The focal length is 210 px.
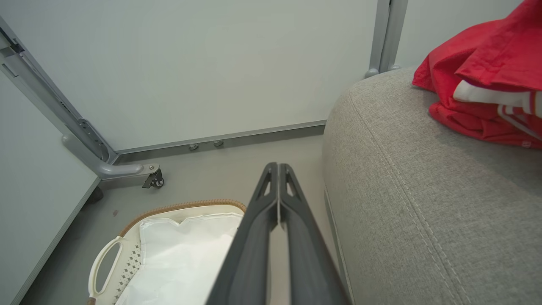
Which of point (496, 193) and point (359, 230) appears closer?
point (496, 193)

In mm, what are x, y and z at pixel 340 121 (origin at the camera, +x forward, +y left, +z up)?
(347, -117, 51)

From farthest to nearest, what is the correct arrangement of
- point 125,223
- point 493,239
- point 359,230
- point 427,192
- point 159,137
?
point 159,137 → point 125,223 → point 359,230 → point 427,192 → point 493,239

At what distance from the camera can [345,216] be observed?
29.6 centimetres

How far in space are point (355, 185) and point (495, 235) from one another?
0.449ft

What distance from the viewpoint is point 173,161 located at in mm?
813

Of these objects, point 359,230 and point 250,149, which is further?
point 250,149

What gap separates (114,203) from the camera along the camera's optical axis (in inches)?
27.56

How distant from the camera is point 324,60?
0.586 meters

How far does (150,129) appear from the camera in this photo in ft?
2.392

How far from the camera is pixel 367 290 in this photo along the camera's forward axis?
0.771 feet

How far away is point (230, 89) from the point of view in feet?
2.093

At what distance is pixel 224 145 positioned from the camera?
83.9cm

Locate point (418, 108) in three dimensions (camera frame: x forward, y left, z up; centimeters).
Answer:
(25.7, -18.6, 5.6)

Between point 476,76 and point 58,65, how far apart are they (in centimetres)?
89.5

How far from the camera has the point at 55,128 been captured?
1.846 feet

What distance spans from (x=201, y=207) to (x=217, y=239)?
0.089 metres

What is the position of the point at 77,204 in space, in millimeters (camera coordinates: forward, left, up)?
(599, 582, -158)

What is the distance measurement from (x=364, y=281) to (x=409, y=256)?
87mm

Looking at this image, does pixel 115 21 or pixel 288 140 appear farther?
pixel 288 140

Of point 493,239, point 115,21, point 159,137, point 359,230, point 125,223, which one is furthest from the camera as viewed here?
point 159,137

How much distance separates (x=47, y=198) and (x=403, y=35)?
3.453 ft

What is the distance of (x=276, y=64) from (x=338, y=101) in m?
0.281
